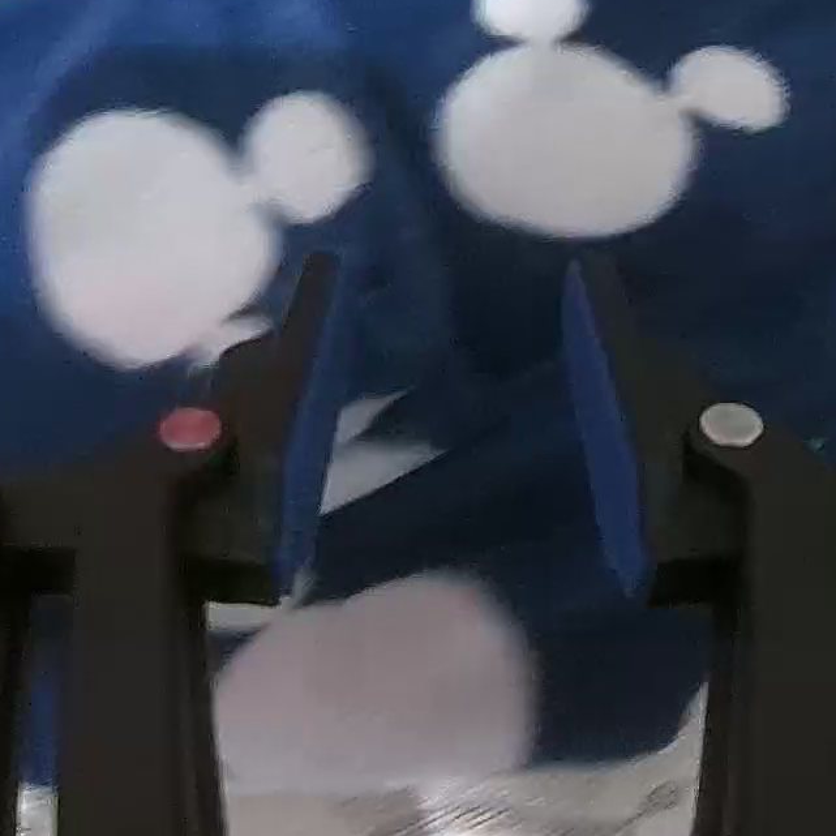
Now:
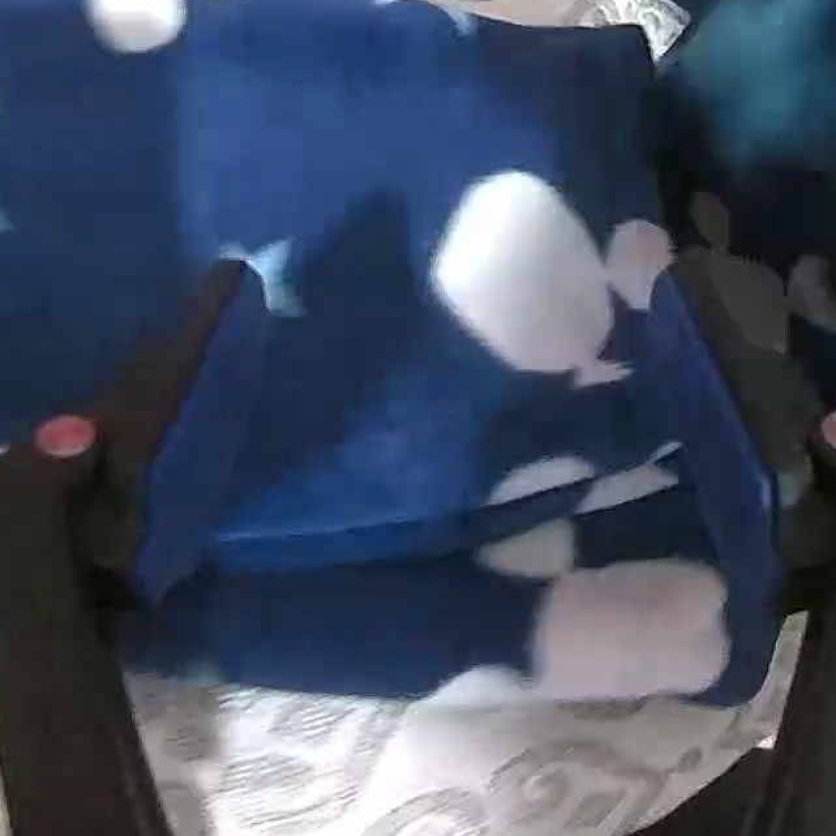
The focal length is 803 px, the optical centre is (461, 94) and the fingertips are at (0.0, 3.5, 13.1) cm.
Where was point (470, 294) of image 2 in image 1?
[51, 286]
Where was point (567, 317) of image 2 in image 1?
[175, 279]
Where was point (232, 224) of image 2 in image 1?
out of view
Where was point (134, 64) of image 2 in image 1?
out of view
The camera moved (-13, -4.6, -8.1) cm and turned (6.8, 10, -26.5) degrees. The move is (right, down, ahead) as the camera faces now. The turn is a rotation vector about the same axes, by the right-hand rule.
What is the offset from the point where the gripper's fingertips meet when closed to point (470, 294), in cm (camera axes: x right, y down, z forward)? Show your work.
Match in image 1: (51, 286)
Lens distortion: significant, but it mostly cancels in the depth
Without the rotation = (51, 286) rotated by (-6.8, -10, 26.5) degrees = (-228, 145)
Shift in x = -228 - 470 = -698 px
Pixels from centre = -228 - 461 = -689 px
Depth = (focal length * move right - pixels from centre * move ahead) / shift = (803 * (-13) - (-689) * (-8.1)) / (-698) = (-10439 - 5580.9) / (-698) = -16019.9 / (-698) = 23.0 cm
Right of the camera = (x - centre x) * depth / focal length = (470 - 461) * 23.0 / 803 = 0.3 cm
Down from the camera = (y - centre y) * depth / focal length = (294 - 94) * 23.0 / 803 = 5.7 cm
From the fingertips = (right, down, depth) - fingertips = (0.3, 5.7, 23.0) - (0.0, 3.5, 13.1) = (0.3, 2.2, 9.9) cm
Is that point where the fingertips would close? no
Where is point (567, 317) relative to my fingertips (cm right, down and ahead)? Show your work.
Match in image 1: (175, 279)
Lens distortion: significant, but it mostly cancels in the depth
Without the rotation = (175, 279) rotated by (-6.8, -10, 26.5) degrees = (-85, 200)
Shift in x = -85 - 567 = -652 px
Pixels from centre = -85 - 461 = -546 px
Depth = (focal length * move right - pixels from centre * move ahead) / shift = (803 * (-13) - (-546) * (-8.1)) / (-652) = (-10439 - 4422.6) / (-652) = -14861.6 / (-652) = 22.8 cm
Right of the camera ≈ 3.1 cm
Down from the camera ≈ 6.5 cm
From the fingertips = (right, down, depth) - fingertips = (3.1, 6.5, 22.8) - (0.0, 3.5, 13.1) = (3.1, 3.0, 9.7) cm
Is that point where the fingertips would close? no
